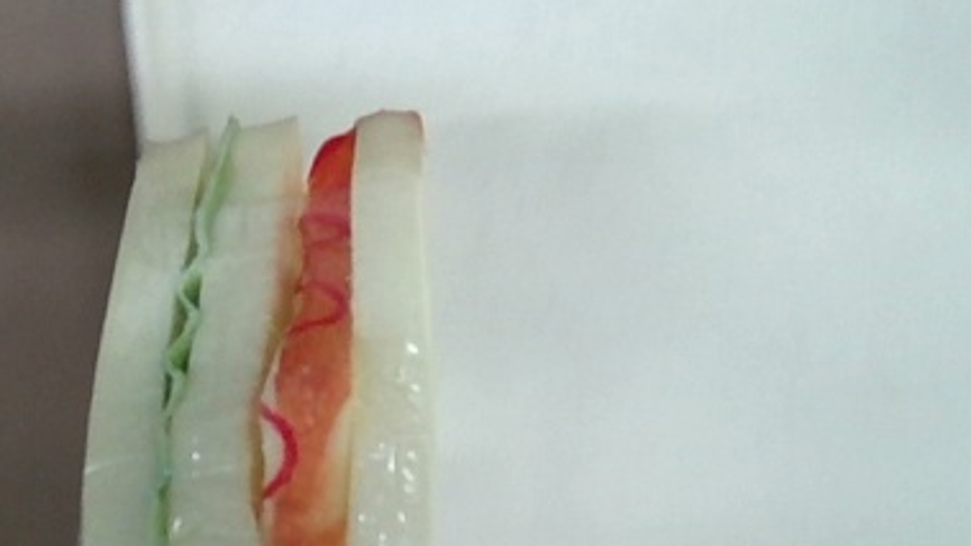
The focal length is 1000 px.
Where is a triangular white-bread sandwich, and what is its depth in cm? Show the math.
Location: (257, 470)
Endpoints: (84, 531), (427, 536)
Apparent size = √((427 - 84)² + (536 - 531)²) = 343 px
Physical size ≈ 4.4 cm
Distance = focal length · physical size / apparent size = 1000 · 4.4 / 343 = 12.8 cm
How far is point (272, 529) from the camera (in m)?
0.124
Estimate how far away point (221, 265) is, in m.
0.140
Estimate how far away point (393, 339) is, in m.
0.135
